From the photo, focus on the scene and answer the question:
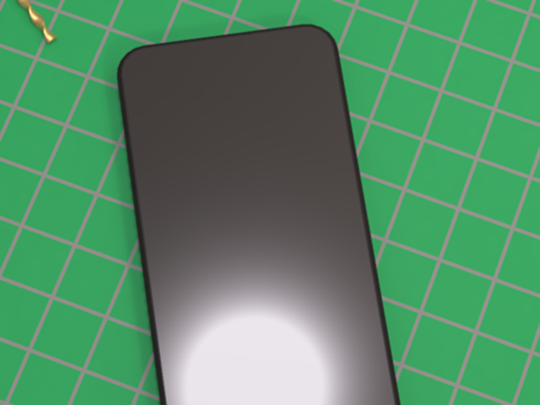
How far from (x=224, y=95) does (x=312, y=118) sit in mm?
29

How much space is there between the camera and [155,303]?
0.569 metres

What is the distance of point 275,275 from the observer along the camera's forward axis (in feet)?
1.876

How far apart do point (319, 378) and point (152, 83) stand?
11.0 centimetres

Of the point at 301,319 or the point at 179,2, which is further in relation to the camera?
the point at 179,2

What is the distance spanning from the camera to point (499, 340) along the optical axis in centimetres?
57.4

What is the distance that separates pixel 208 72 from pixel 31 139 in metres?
0.061

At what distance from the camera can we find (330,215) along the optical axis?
1.898ft

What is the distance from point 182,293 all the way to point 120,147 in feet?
0.184

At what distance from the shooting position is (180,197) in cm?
58.0

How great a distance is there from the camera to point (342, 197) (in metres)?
0.580

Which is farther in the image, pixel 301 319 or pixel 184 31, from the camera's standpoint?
pixel 184 31

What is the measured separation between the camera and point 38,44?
605 mm

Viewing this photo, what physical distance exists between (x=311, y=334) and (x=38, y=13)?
0.466 feet

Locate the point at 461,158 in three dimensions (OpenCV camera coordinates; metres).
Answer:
(0.062, -0.014, 0.594)

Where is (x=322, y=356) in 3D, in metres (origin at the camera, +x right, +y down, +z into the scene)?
(0.016, 0.047, 0.564)

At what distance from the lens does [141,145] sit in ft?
1.921

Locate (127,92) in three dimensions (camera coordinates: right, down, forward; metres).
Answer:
(-0.046, -0.035, 0.591)

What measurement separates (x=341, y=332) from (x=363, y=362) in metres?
0.011

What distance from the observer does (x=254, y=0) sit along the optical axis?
0.611m

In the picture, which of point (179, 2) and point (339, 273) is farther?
point (179, 2)
